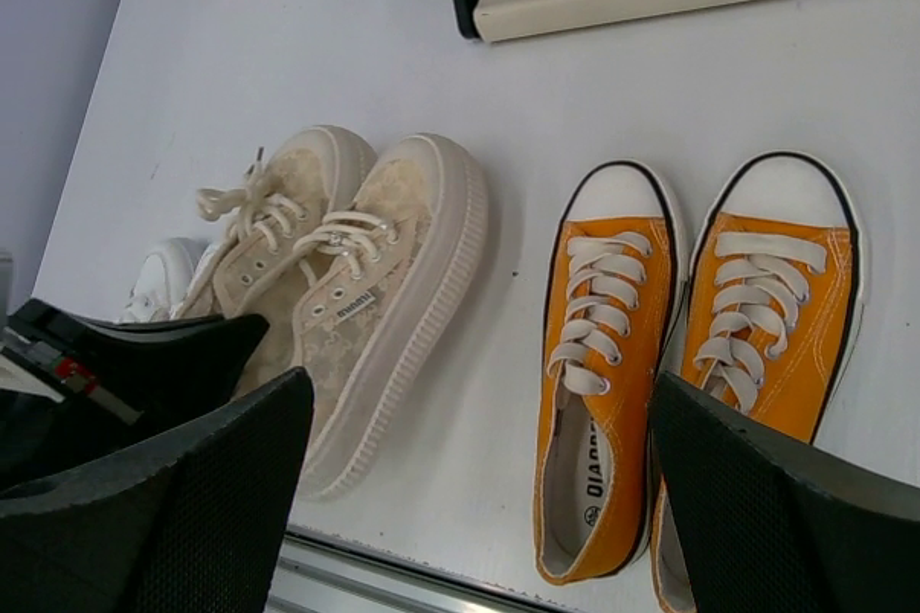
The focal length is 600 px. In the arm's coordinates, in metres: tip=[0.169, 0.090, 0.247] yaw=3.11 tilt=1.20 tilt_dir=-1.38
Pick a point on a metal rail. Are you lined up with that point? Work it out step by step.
Metal rail: pixel (397, 610)
Spot straight below the gripper: (680, 431)
Error right in the picture ≈ -0.199 m
Error up in the picture ≈ -0.118 m
Picture right, in the arm's axes = (cos(yaw), sin(yaw)) = (cos(3.11), sin(3.11)) = (-1.000, 0.032)
Picture up, in the arm's axes = (-sin(yaw), cos(yaw)) = (-0.032, -1.000)
Move = error right × picture right + error up × picture up = -0.199 × (-1.000, 0.032) + (-0.118) × (-0.032, -1.000) = (0.203, 0.112) m
Target = tip + move = (0.169, 0.090) + (0.203, 0.112) = (0.372, 0.202) m
Length of the move = √(0.203² + 0.112²) = 0.232 m
Lined up (within 0.02 m)? 0.232 ≥ 0.02, so no
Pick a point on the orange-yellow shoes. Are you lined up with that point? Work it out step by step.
Orange-yellow shoes: pixel (611, 336)
Spot straight below the gripper: (680, 431)
Error right in the picture ≈ -0.018 m
Error up in the picture ≈ 0.046 m
Picture right, in the arm's axes = (cos(yaw), sin(yaw)) = (cos(3.11), sin(3.11)) = (-1.000, 0.032)
Picture up, in the arm's axes = (-sin(yaw), cos(yaw)) = (-0.032, -1.000)
Move = error right × picture right + error up × picture up = -0.018 × (-1.000, 0.032) + 0.046 × (-0.032, -1.000) = (0.017, -0.047) m
Target = tip + move = (0.169, 0.090) + (0.017, -0.047) = (0.186, 0.043) m
Length of the move = √(0.017² + (-0.047)²) = 0.050 m
Lined up (within 0.02 m)? 0.050 ≥ 0.02, so no
